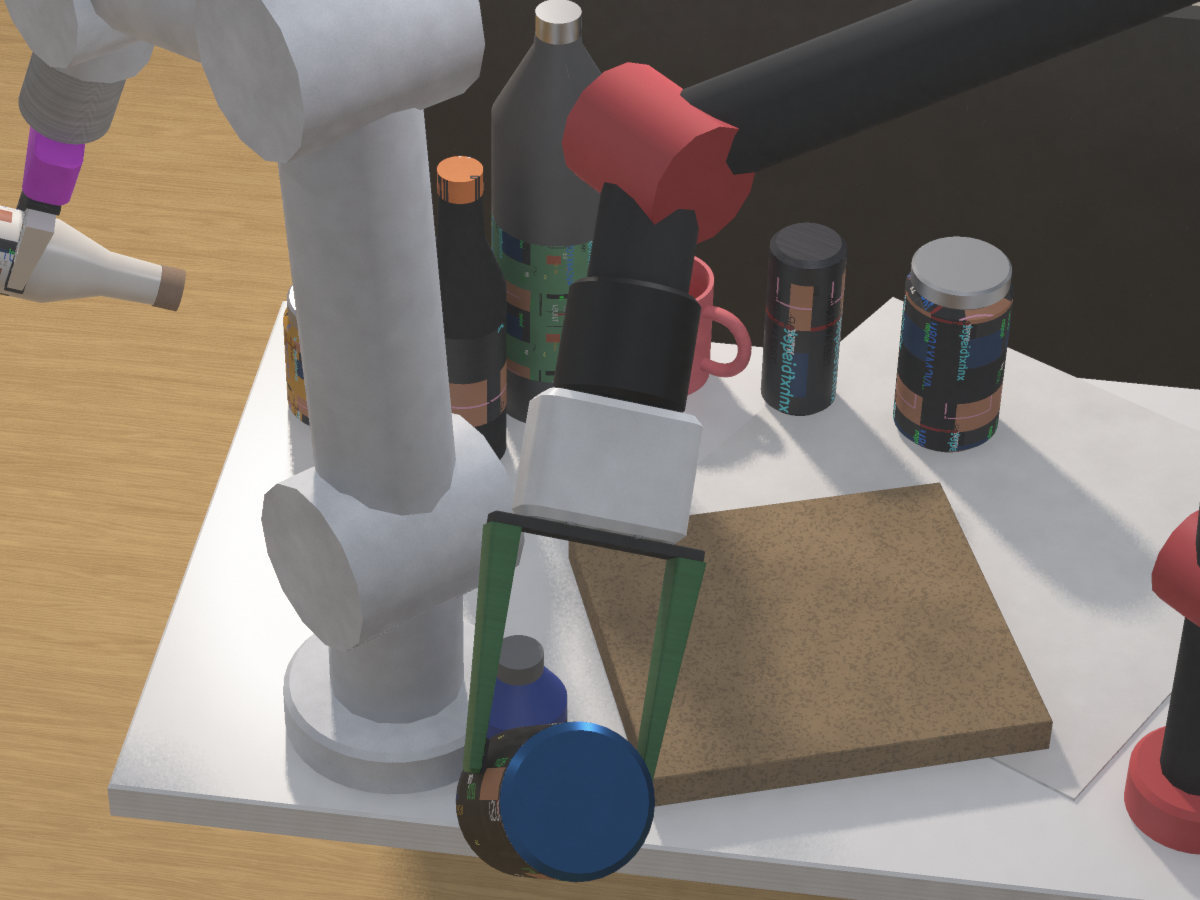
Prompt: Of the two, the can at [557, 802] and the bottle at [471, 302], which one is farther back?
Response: bottle

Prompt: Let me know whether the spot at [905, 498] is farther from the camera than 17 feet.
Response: Nope

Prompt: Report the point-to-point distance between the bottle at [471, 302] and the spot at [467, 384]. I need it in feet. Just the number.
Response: 0.2

